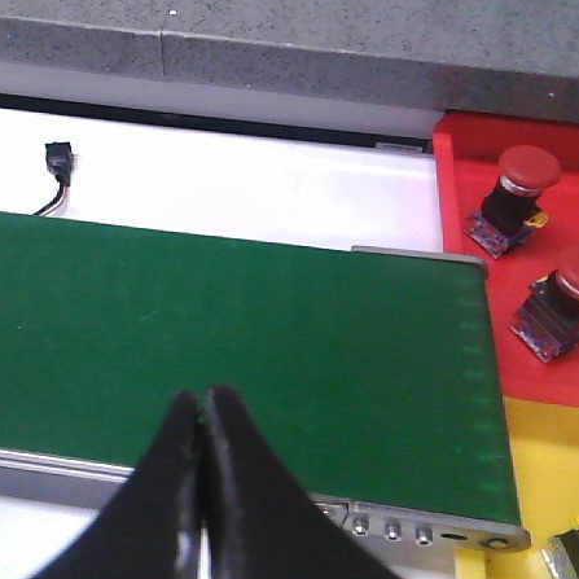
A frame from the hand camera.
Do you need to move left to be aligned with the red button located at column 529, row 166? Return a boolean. False
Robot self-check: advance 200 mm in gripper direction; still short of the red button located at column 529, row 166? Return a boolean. True
